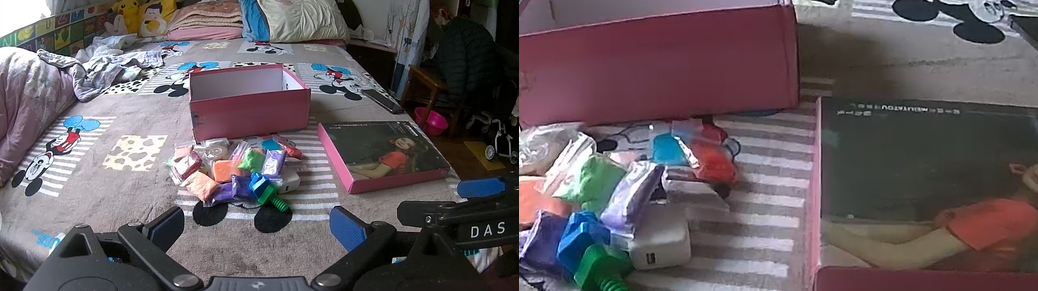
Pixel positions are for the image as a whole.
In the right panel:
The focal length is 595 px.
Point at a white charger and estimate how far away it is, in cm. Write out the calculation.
Position in the image: (661, 251)
Endpoints: (652, 203), (663, 268)
Size in pixels = sqrt((663 - 652)^2 + (268 - 203)^2) = 66 px
Real size ≈ 4.8 cm
Depth = focal length * real size / size in pixels = 595 * 4.8 / 66 = 43.3 cm
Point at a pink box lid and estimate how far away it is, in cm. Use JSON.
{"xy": [988, 207], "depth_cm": 38.5}
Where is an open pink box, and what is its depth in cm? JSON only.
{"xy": [654, 47], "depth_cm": 50.0}
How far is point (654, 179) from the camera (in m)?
0.41
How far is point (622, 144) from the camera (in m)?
0.53
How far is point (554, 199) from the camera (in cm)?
44.8
